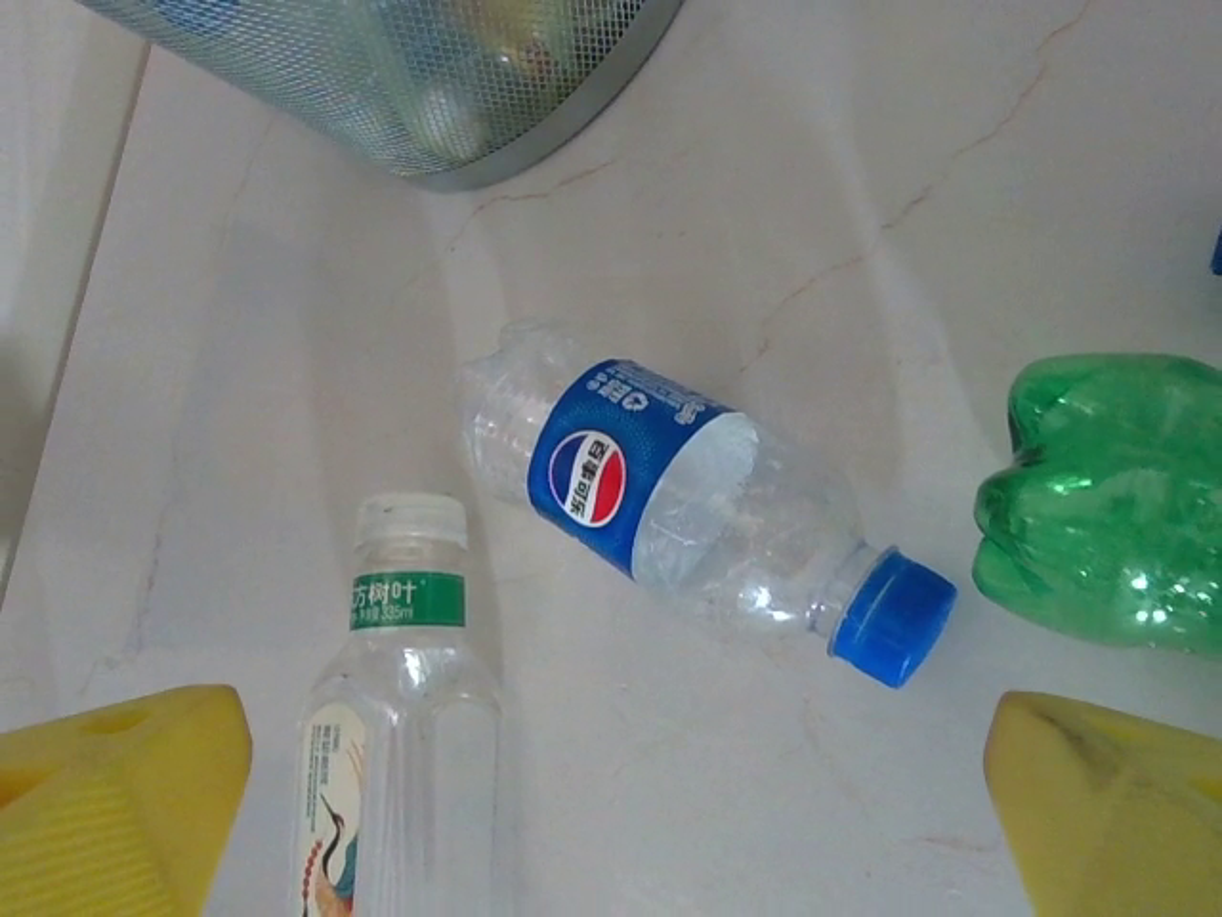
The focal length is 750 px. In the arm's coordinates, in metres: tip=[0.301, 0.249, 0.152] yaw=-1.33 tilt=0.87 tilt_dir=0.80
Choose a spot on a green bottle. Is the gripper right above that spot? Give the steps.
Green bottle: at (1108, 507)
Spot straight below the gripper: (883, 681)
Gap right in the picture ≈ 0.056 m
Gap up in the picture ≈ 0.036 m
Picture right, in the arm's axes = (cos(yaw), sin(yaw)) = (cos(-1.33), sin(-1.33)) = (0.238, -0.971)
Picture up, in the arm's axes = (-sin(yaw), cos(yaw)) = (0.971, 0.238)
Move = gap right × picture right + gap up × picture up = 0.056 × (0.238, -0.971) + 0.036 × (0.971, 0.238) = (0.048, -0.046) m
Target = tip + move = (0.301, 0.249) + (0.048, -0.046) = (0.349, 0.203) m
Distance to move = √(0.048² + (-0.046)²) = 0.066 m
Lined up (within 0.02 m)? 0.066 ≥ 0.02, so no
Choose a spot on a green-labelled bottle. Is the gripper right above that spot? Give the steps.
Green-labelled bottle: at (401, 726)
Spot straight below the gripper: (883, 681)
Gap right in the picture ≈ -0.136 m
Gap up in the picture ≈ -0.017 m
Picture right, in the arm's axes = (cos(yaw), sin(yaw)) = (cos(-1.33), sin(-1.33)) = (0.238, -0.971)
Picture up, in the arm's axes = (-sin(yaw), cos(yaw)) = (0.971, 0.238)
Move = gap right × picture right + gap up × picture up = -0.136 × (0.238, -0.971) + (-0.017) × (0.971, 0.238) = (-0.049, 0.128) m
Target = tip + move = (0.301, 0.249) + (-0.049, 0.128) = (0.252, 0.377) m
Distance to move = √((-0.049)² + 0.128²) = 0.137 m
Lined up (within 0.02 m)? 0.137 ≥ 0.02, so no
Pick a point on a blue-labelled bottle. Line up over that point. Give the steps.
Blue-labelled bottle: at (669, 497)
Spot straight below the gripper: (883, 681)
Gap right in the picture ≈ -0.037 m
Gap up in the picture ≈ 0.046 m
Picture right, in the arm's axes = (cos(yaw), sin(yaw)) = (cos(-1.33), sin(-1.33)) = (0.238, -0.971)
Picture up, in the arm's axes = (-sin(yaw), cos(yaw)) = (0.971, 0.238)
Move = gap right × picture right + gap up × picture up = -0.037 × (0.238, -0.971) + 0.046 × (0.971, 0.238) = (0.036, 0.047) m
Target = tip + move = (0.301, 0.249) + (0.036, 0.047) = (0.337, 0.296) m
Distance to move = √(0.036² + 0.047²) = 0.059 m
Already lined up (within 0.02 m)? 0.059 ≥ 0.02, so no
